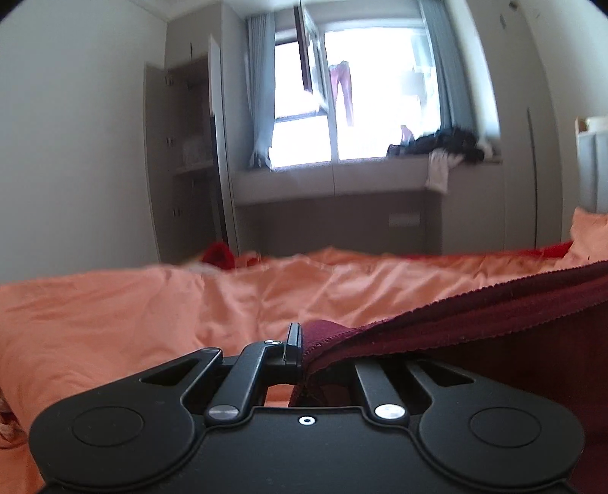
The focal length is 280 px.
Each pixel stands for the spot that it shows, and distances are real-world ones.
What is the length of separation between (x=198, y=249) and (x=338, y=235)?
3.897 feet

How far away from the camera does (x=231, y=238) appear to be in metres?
1.782

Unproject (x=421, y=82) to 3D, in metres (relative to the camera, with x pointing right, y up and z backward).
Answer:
(1.009, 1.611, -2.026)

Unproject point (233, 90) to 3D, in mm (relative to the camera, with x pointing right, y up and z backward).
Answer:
(-574, 1298, -1814)

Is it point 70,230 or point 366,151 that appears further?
point 366,151

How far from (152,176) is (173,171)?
0.744 feet

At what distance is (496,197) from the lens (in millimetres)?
1510

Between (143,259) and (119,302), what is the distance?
4.335 ft

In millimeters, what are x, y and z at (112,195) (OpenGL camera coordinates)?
(-1221, 416, -1423)

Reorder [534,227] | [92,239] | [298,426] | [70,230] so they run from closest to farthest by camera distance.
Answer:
[298,426] → [70,230] → [92,239] → [534,227]

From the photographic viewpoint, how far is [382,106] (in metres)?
2.190

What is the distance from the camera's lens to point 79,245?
3.921 ft

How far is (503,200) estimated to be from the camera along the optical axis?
150.5cm

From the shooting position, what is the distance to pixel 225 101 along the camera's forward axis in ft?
5.657

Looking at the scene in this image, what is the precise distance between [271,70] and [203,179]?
3.687 ft

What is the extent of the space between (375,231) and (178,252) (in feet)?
5.211

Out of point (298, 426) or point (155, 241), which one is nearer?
point (298, 426)

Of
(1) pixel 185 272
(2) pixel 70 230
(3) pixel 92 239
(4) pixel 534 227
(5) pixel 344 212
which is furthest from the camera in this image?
(5) pixel 344 212

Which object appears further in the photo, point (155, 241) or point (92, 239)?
point (155, 241)

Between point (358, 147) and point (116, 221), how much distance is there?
199.5 cm

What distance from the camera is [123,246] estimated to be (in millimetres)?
1533

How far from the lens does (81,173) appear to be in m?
1.167

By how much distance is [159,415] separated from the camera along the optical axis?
0.179ft
